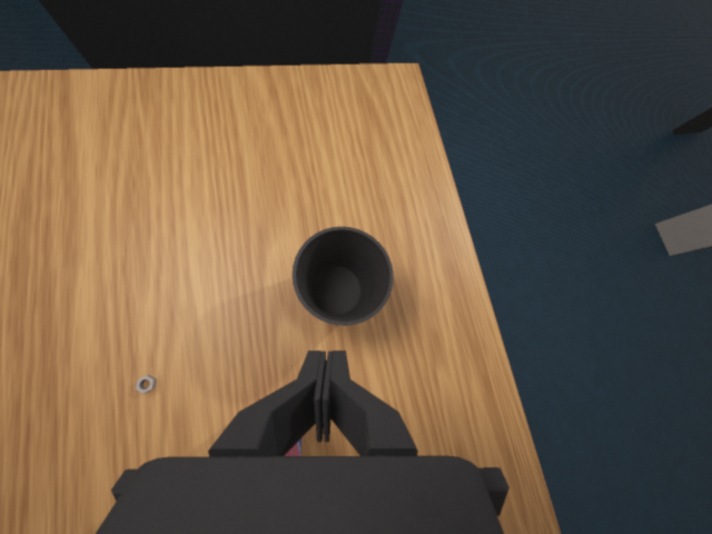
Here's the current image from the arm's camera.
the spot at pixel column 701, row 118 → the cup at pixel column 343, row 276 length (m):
2.63
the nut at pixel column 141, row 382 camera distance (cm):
26
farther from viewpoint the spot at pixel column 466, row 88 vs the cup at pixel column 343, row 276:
spot at pixel column 466, row 88
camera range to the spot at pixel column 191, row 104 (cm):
34
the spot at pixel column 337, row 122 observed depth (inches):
14
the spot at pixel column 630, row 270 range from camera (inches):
60
